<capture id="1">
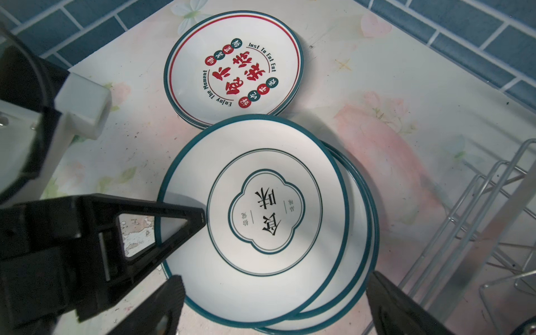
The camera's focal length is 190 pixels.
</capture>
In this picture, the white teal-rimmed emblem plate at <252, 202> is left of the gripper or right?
left
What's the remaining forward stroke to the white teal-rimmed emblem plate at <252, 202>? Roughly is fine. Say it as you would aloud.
ten centimetres
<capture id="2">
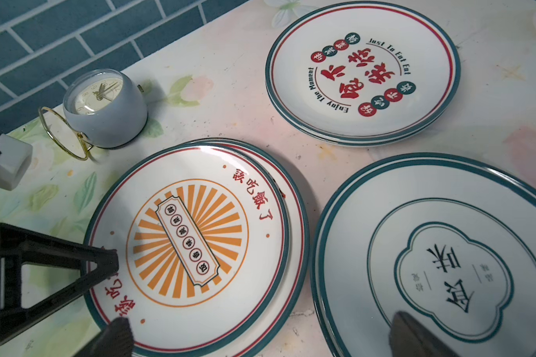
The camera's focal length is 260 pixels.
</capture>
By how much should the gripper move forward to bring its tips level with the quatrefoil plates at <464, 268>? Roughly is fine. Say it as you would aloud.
nine centimetres
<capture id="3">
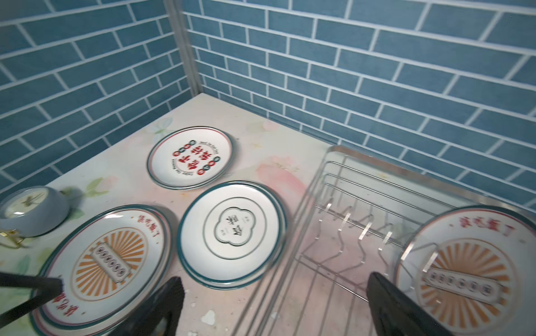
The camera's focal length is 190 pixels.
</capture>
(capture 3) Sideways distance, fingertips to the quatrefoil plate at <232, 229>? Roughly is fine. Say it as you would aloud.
left: seven centimetres
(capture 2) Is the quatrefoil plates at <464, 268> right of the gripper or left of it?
right
